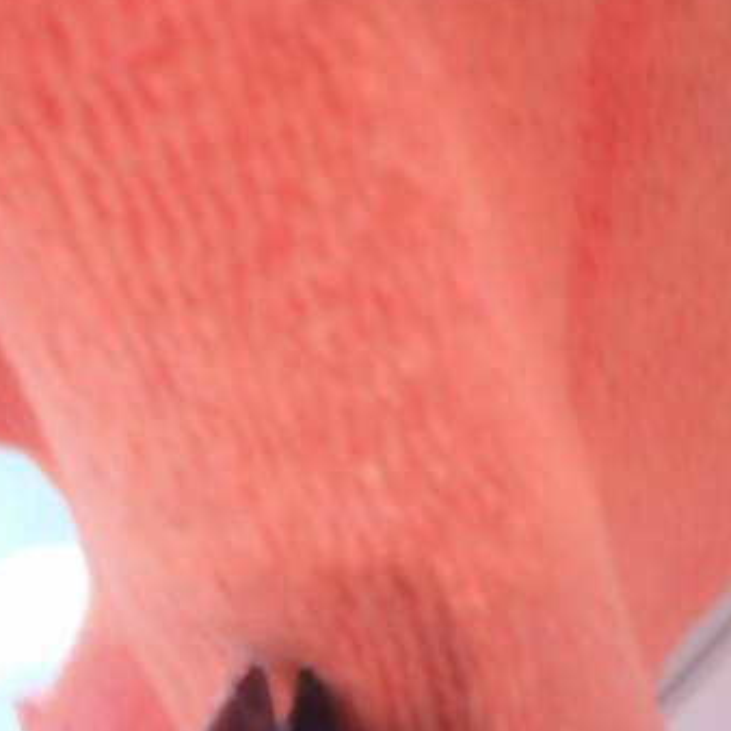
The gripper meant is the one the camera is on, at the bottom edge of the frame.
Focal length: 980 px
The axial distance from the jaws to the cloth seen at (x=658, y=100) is 2.1 inches.
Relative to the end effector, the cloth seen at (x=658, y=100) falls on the right.
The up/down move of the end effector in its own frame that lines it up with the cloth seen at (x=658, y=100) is 1.7 inches up.
